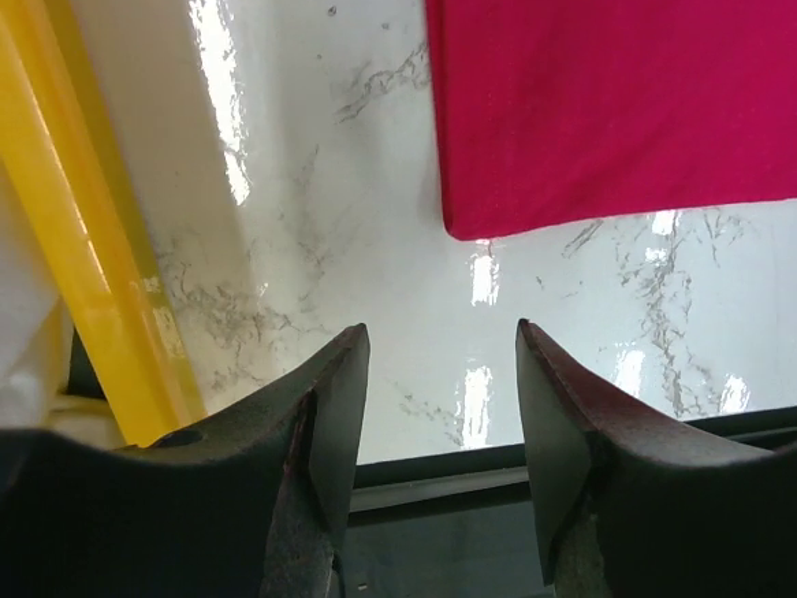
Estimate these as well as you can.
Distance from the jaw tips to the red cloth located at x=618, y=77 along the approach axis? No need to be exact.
7 centimetres.
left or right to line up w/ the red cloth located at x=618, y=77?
Right!
